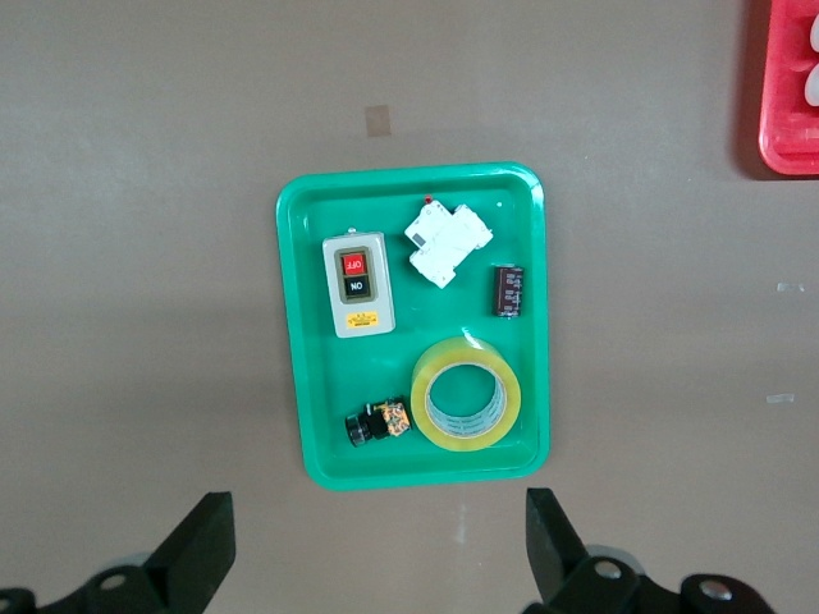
<question>Suppose the camera sits at the origin with axes x right, y down, z forward. Where, in cm, is the tape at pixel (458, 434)?</question>
<answer>[4.7, 12.6, 51.4]</answer>
